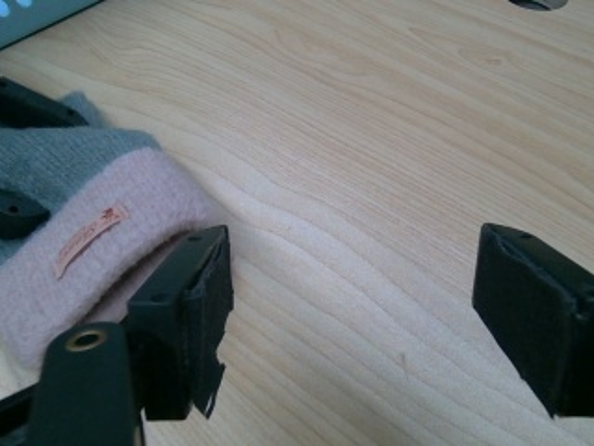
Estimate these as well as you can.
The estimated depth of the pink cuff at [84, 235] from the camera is 157 mm.
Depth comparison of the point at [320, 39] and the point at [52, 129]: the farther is the point at [320, 39].
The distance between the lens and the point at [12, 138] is 190 mm.
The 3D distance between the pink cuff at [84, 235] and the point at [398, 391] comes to 132 mm.
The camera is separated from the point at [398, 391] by 148 mm.
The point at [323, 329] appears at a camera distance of 162 mm.
